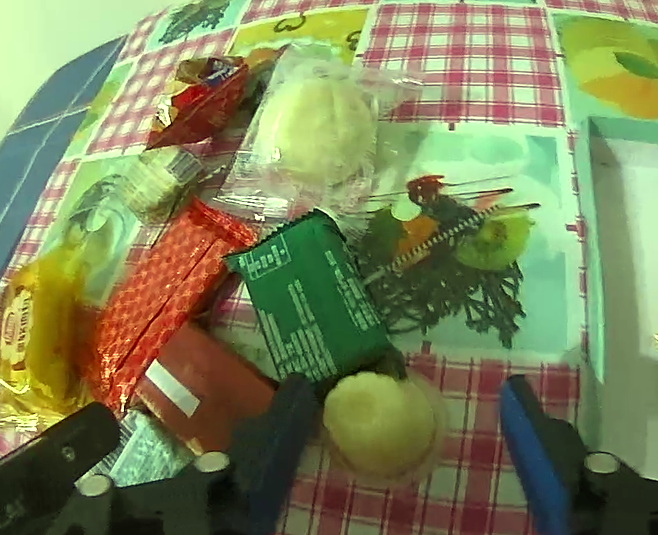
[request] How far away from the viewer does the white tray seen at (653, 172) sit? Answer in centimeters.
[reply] 15.4
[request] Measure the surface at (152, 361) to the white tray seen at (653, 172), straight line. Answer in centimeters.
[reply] 25.7
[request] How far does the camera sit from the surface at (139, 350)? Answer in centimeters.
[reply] 18.8
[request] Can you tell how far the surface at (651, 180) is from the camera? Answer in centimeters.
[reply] 15.3
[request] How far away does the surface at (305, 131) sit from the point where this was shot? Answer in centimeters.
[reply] 18.3
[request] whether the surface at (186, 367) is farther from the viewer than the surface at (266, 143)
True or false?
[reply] False
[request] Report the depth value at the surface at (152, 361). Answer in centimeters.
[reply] 18.3
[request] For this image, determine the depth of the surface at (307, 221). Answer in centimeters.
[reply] 17.6
